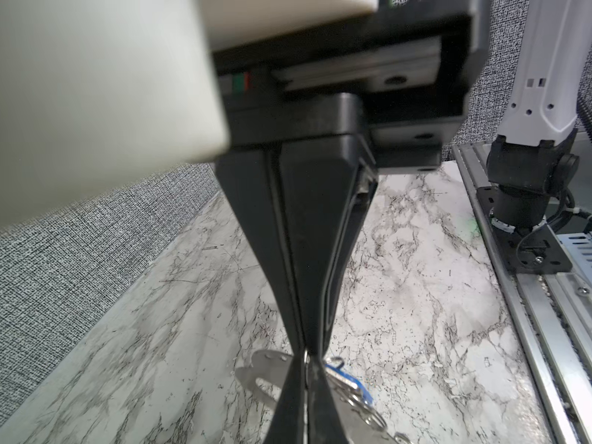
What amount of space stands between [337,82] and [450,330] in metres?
0.341

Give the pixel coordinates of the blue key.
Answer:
[346,381]

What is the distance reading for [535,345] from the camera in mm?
265

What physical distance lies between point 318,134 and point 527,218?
442mm

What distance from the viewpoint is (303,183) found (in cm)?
7.1

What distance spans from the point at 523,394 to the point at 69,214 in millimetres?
774

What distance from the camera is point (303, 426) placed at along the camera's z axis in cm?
6.3

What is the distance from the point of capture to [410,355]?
29.6cm

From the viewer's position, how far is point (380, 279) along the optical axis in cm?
39.2

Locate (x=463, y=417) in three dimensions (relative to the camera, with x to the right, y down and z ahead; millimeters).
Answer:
(168, 184, 238)

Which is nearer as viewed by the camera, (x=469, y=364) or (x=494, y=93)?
(x=469, y=364)

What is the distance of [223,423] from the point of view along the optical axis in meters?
0.300

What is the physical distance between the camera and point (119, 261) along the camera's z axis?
1.969 ft

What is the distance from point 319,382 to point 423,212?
481 millimetres

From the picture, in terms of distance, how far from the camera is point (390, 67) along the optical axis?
0.205 ft

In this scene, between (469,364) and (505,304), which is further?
(505,304)

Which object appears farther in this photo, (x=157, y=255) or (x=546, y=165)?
(x=157, y=255)

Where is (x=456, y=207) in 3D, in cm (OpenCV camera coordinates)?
(30.8, -2.5, 46.7)
